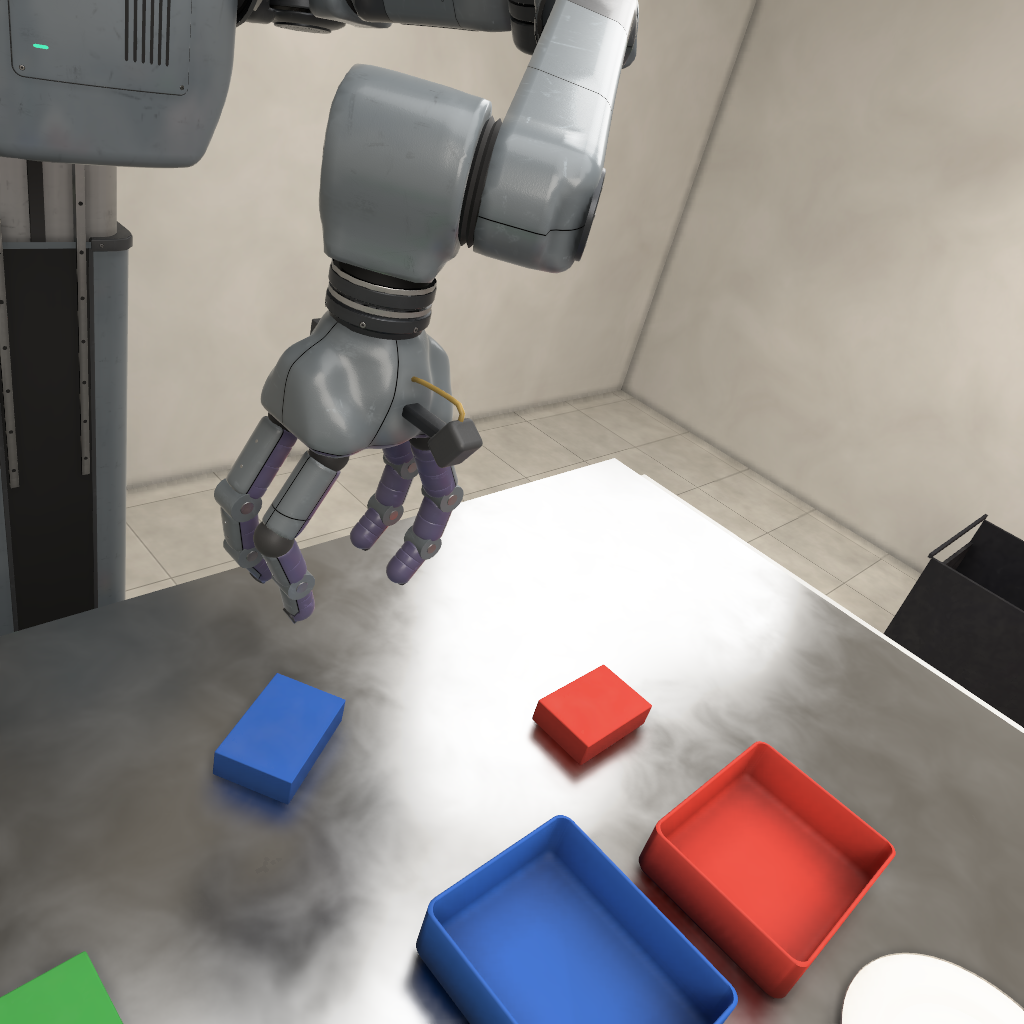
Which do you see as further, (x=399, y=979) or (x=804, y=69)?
(x=804, y=69)

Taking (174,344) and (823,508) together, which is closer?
(174,344)

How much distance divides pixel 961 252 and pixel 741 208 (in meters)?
0.835

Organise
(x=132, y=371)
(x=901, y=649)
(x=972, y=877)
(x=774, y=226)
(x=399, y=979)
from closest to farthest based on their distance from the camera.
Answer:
(x=399, y=979)
(x=972, y=877)
(x=901, y=649)
(x=132, y=371)
(x=774, y=226)

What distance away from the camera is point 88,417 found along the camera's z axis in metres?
1.172

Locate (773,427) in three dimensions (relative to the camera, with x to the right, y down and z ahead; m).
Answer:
(1.048, -0.339, 3.376)

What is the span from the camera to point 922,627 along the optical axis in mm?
2145

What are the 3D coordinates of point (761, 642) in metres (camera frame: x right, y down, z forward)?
(0.270, 0.141, 0.912)

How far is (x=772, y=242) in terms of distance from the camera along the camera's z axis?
320.9cm

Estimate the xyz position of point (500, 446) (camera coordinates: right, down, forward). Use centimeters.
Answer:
(-4.2, -24.1, 310.6)

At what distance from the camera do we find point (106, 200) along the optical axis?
1.044 m

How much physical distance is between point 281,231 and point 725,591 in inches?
68.41

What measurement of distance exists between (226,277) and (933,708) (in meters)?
1.949

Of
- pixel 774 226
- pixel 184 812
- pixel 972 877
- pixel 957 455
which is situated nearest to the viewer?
pixel 184 812

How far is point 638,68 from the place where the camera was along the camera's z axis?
282.4cm

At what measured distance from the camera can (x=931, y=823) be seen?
747 millimetres

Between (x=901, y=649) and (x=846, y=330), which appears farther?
(x=846, y=330)

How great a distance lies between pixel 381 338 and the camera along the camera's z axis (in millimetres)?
463

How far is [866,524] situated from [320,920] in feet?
9.988

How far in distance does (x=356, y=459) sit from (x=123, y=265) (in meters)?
1.682

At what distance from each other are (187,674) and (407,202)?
44.1cm

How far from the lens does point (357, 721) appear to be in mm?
681

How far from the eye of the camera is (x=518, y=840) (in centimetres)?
62.5
